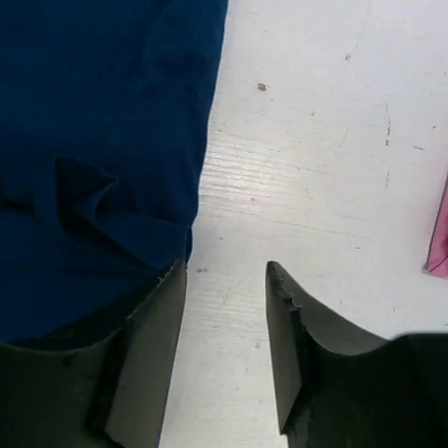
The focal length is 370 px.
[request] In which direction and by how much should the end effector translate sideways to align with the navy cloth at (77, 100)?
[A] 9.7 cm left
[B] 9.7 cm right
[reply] [A] 9.7 cm left
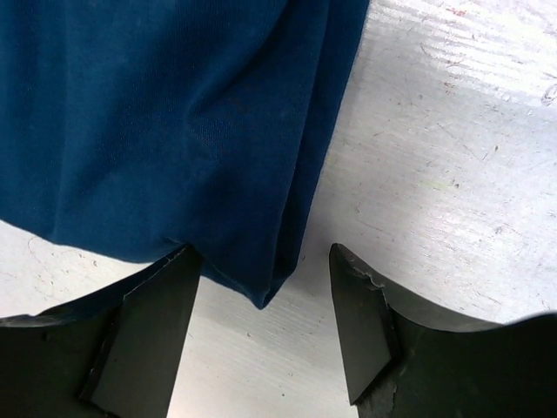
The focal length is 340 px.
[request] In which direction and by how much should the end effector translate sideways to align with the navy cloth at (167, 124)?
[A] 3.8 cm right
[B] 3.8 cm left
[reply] [B] 3.8 cm left
